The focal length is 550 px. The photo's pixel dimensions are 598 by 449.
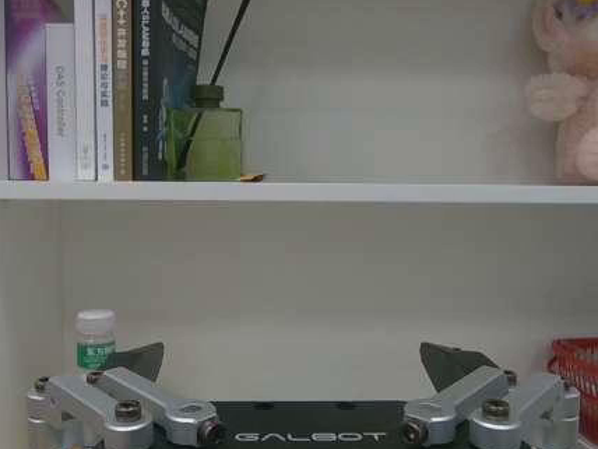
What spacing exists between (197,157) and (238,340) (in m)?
0.292

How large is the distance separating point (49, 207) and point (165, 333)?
0.789 ft

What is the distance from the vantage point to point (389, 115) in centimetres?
80.6

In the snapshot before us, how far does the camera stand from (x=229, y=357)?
80.5cm

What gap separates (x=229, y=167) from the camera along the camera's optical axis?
0.662 meters

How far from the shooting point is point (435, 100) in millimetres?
813

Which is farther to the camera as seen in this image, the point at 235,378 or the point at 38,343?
the point at 235,378

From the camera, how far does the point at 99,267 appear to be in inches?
30.39

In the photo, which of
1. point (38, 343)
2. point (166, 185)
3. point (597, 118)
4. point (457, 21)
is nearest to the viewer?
point (166, 185)

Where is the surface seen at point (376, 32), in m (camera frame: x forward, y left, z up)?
(0.795, -0.110, 0.274)

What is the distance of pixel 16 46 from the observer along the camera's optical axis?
56.8 cm

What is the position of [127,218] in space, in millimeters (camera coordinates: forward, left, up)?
(772, 245, 8)

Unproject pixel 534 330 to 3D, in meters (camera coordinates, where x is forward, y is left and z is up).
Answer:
(0.858, -0.357, -0.162)

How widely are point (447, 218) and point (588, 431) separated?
34.3 cm

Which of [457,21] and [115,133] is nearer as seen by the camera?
[115,133]

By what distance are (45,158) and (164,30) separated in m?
0.195

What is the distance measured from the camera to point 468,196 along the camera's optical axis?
1.723ft

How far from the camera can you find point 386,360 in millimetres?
834

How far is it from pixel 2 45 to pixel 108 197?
0.674 ft

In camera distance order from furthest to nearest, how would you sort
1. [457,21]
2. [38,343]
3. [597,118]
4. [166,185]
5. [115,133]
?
[457,21] > [597,118] > [38,343] > [115,133] > [166,185]

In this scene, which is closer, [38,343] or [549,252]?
[38,343]

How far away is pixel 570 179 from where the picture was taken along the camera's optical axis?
760 mm

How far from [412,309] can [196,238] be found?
338 millimetres
